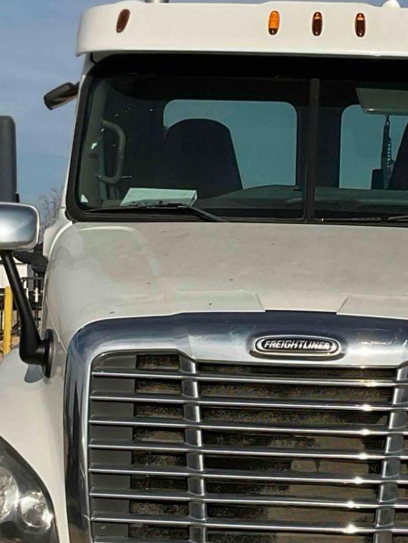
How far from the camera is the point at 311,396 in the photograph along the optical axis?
391 centimetres

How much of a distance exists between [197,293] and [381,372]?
0.66m

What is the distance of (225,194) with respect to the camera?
5.31m

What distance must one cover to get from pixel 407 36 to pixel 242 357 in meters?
2.01

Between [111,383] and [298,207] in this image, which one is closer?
[111,383]

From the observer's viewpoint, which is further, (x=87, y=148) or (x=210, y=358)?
(x=87, y=148)

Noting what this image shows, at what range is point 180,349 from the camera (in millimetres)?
3933

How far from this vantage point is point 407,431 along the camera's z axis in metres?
3.87

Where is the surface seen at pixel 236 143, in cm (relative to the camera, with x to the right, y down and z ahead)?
(13, -51, 539)

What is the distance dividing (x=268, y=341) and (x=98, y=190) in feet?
5.83

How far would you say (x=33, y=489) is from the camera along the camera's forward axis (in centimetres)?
412

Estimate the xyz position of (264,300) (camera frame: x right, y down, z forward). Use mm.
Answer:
(186, 87, 4095)

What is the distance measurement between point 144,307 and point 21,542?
81cm

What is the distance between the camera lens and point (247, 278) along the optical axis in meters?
4.31

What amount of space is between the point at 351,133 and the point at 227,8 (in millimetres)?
724

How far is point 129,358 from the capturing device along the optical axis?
3971 mm

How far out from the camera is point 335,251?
15.3 ft

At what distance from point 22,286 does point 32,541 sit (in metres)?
1.18

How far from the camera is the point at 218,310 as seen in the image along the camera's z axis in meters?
4.03

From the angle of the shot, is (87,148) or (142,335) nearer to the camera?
(142,335)

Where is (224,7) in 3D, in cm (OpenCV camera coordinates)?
(9, -108, 550)
